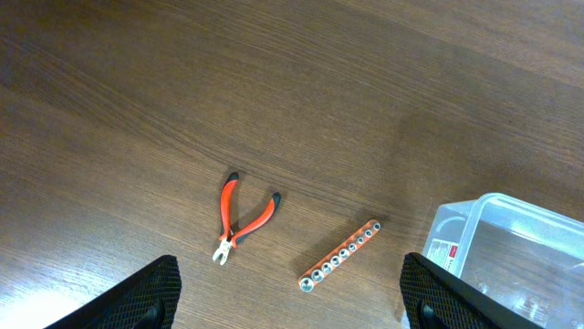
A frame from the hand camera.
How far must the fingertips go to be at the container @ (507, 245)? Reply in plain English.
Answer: The separation between the fingertips and the container @ (507, 245) measures 392 millimeters.
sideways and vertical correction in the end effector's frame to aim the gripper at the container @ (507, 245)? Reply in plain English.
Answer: Aligning the claw with the container @ (507, 245) in gripper coordinates takes 271 millimeters right and 181 millimeters down.
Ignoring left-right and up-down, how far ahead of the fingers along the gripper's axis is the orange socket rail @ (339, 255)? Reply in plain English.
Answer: For the fingertips to be even with the orange socket rail @ (339, 255), the arm must advance 205 millimeters.
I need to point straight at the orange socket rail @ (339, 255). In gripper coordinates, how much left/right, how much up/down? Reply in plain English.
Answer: Aligning the claw with the orange socket rail @ (339, 255) in the gripper's frame takes 57 millimeters right and 185 millimeters down.
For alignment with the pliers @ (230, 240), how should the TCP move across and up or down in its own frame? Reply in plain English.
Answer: The alignment correction needed for the pliers @ (230, 240) in gripper coordinates is 76 millimeters left and 168 millimeters down.
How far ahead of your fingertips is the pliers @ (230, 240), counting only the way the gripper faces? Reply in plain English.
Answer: Depth-wise, along the approach, the pliers @ (230, 240) lie in front of the fingers by 211 millimeters.
